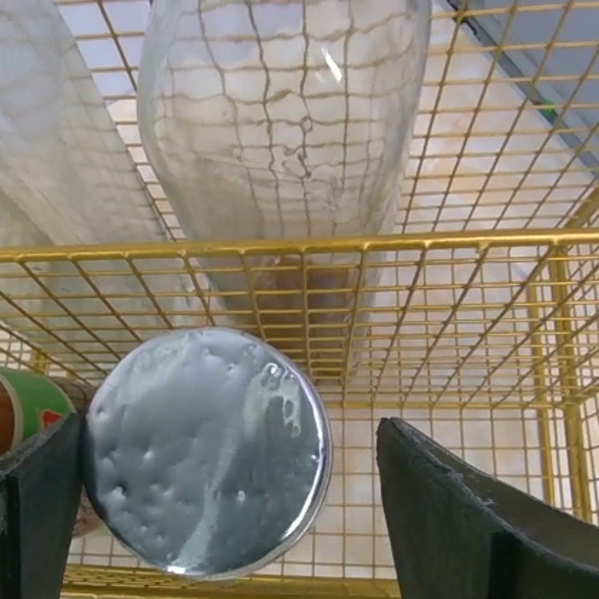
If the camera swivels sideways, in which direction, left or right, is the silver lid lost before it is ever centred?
Right
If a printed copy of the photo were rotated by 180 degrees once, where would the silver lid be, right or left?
Right
